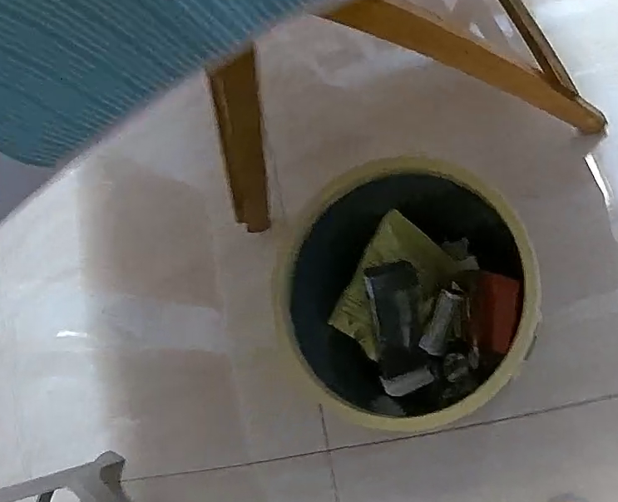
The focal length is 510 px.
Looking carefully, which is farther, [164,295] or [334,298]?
[164,295]

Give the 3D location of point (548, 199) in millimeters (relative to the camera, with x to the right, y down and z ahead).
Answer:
(316, -83, 630)

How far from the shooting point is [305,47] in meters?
0.879

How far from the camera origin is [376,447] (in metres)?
0.661

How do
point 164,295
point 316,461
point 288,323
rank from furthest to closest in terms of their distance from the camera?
point 164,295, point 316,461, point 288,323

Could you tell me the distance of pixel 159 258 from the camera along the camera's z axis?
3.077 ft

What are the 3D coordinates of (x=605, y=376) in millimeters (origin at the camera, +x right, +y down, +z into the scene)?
(367, 135, 542)

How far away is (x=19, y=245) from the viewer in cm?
119.7

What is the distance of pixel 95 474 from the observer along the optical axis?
2.693 feet

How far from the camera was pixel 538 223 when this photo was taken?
24.79 inches

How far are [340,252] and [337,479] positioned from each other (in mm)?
353

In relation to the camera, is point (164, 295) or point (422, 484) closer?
point (422, 484)

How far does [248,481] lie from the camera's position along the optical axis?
0.745 metres

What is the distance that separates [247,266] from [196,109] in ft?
1.184

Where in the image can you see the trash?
(414, 312)

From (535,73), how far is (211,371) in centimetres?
65.9

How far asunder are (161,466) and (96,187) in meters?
0.626

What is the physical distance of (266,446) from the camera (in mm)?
744
